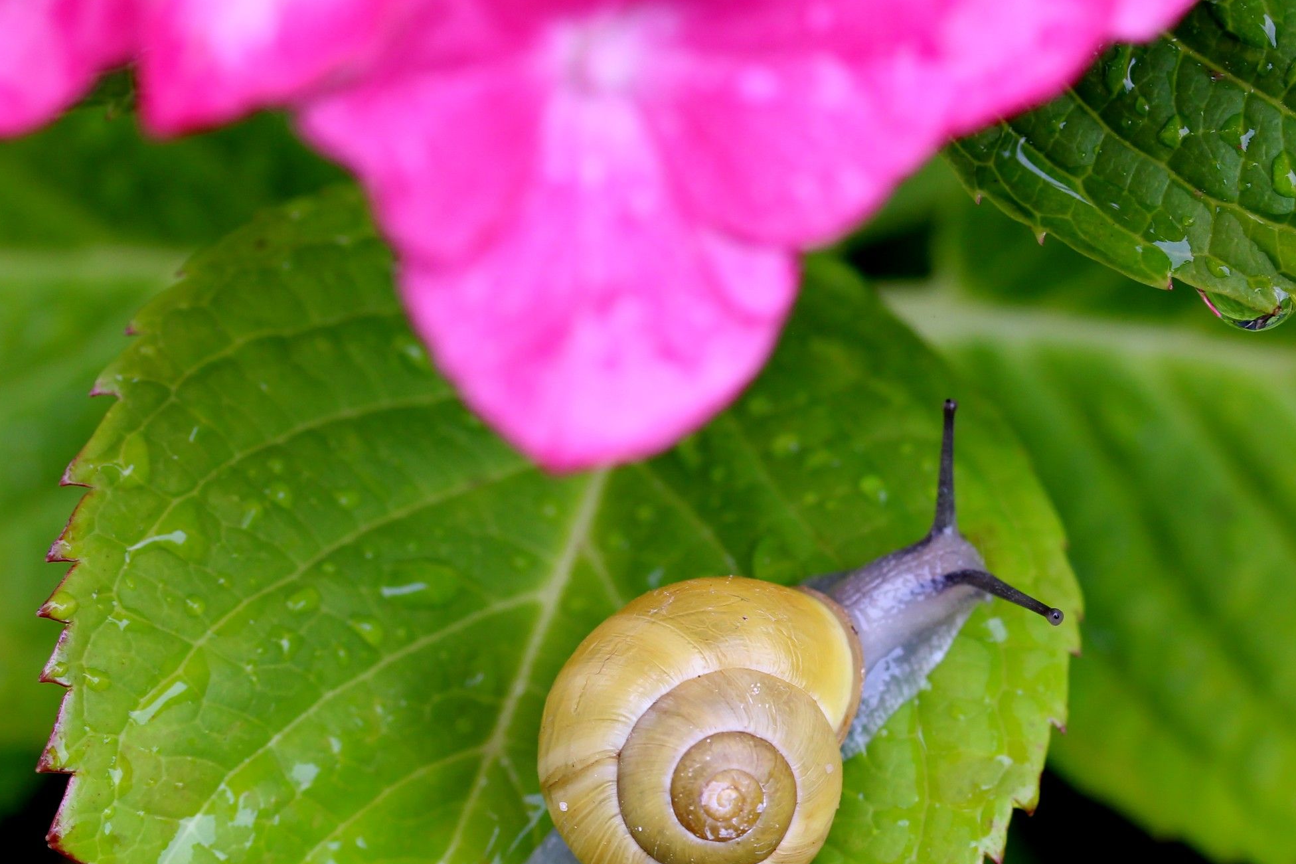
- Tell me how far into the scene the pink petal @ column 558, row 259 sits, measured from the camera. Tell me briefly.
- Around 4.6 in.
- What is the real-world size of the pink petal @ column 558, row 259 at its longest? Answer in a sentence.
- I'd say 1.1 in.
